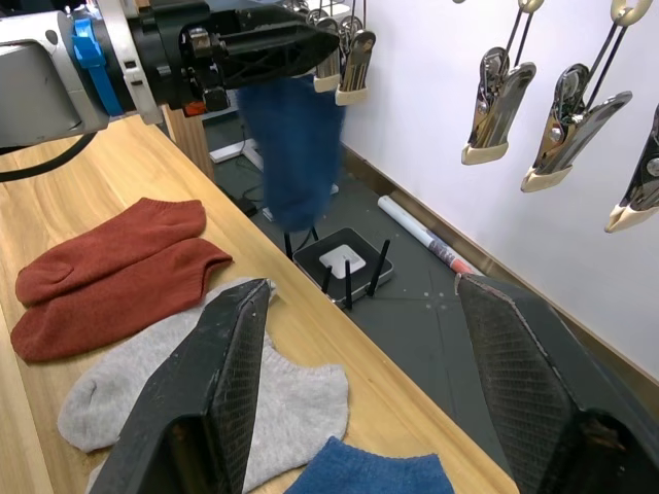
[request] which is nearer, pixel (380, 294) or pixel (167, 33)
[reply] Pixel (167, 33)
[request] which one closer to camera, pixel (192, 195) or pixel (451, 438)?
[reply] Pixel (451, 438)
[request] Which lies at a shorter distance from the camera: pixel (449, 437) or pixel (155, 169)?
[reply] Pixel (449, 437)
[request] What's the camera's distance to pixel (148, 384)?
[reply] 0.066m
